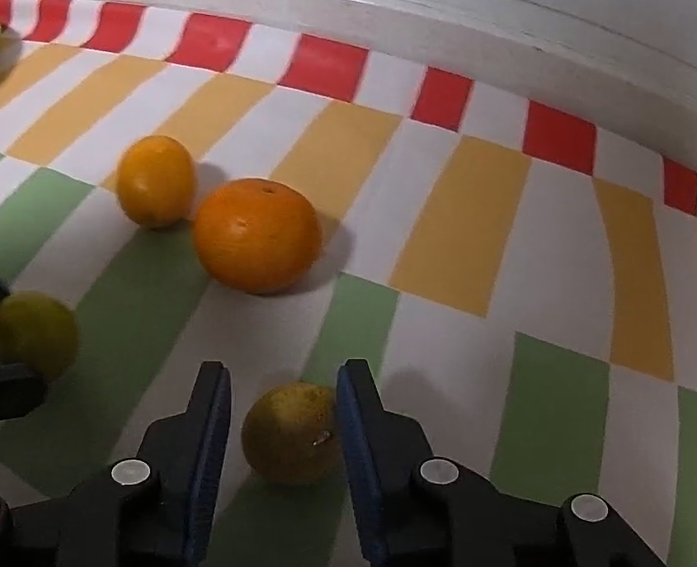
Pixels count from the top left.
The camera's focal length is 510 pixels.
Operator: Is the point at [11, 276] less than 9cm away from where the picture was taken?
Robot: Nope.
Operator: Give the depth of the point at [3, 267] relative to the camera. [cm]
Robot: 16.3
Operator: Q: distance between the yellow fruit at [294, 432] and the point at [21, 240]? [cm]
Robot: 14.0
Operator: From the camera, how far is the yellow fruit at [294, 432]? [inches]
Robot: 4.6
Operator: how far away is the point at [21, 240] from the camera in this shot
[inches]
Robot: 6.8
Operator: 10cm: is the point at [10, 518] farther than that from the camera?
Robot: Nope.
